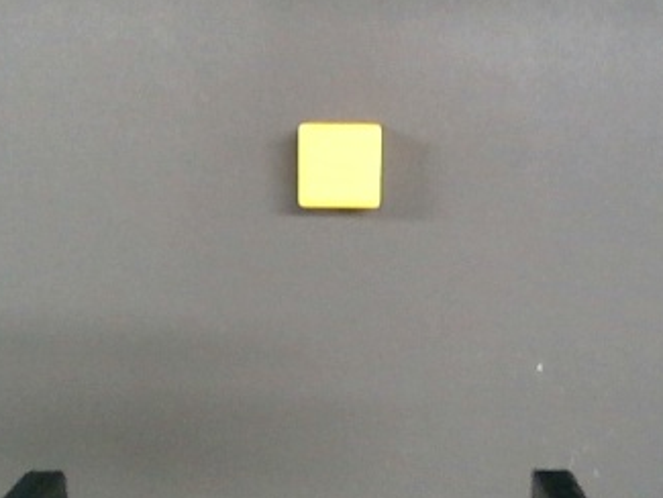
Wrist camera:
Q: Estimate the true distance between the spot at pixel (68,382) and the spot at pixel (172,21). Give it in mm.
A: 260 millimetres.
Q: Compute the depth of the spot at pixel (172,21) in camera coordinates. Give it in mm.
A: 515 millimetres.
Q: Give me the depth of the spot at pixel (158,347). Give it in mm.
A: 552 millimetres.
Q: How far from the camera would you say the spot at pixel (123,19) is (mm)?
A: 517 millimetres.
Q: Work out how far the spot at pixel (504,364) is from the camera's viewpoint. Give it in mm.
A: 543 millimetres.
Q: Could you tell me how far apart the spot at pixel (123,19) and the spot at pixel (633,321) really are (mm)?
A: 397 millimetres.
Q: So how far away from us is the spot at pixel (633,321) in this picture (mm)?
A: 534 millimetres.
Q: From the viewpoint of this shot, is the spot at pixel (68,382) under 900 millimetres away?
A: Yes.
